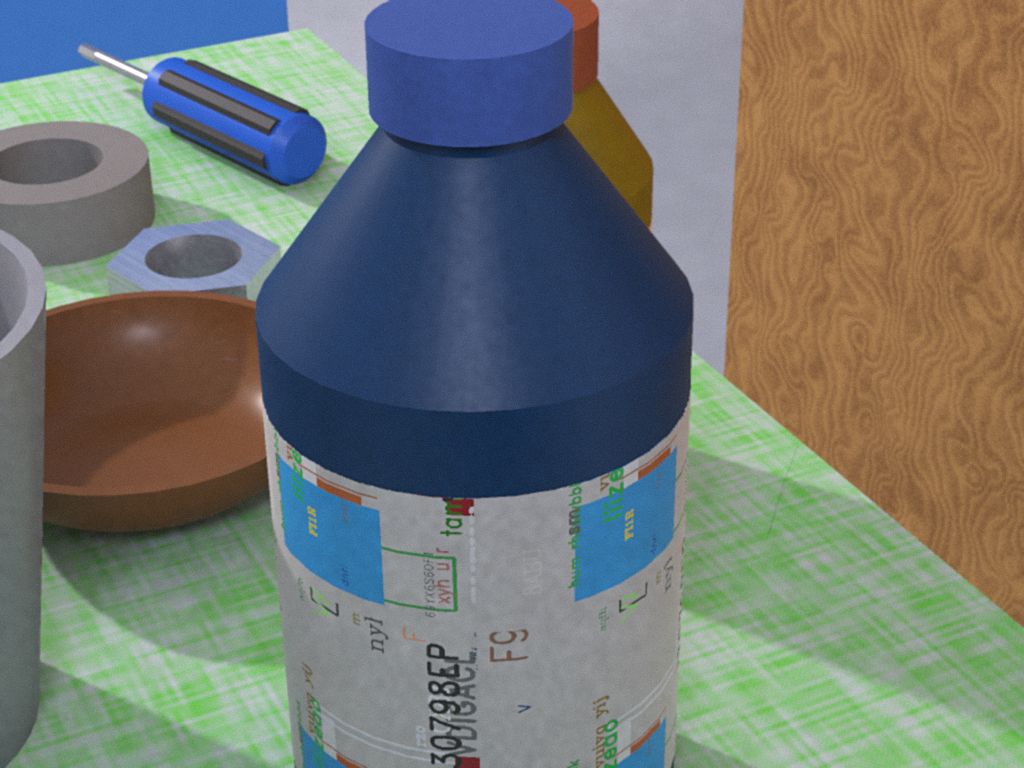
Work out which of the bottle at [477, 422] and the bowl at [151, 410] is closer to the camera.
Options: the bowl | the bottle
the bottle
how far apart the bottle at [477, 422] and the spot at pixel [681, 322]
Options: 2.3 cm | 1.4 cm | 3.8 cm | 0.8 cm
3.8 cm
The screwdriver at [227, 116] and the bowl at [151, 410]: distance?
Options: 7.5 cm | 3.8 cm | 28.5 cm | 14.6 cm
14.6 cm
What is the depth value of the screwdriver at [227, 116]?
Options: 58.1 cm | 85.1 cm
58.1 cm
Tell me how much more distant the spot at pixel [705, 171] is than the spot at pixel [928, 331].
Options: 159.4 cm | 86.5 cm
159.4 cm
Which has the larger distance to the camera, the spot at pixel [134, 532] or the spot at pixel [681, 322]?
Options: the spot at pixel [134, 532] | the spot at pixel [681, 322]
the spot at pixel [134, 532]
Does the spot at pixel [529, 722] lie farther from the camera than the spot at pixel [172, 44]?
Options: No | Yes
No
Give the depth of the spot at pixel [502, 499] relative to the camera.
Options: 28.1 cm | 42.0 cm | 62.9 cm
28.1 cm
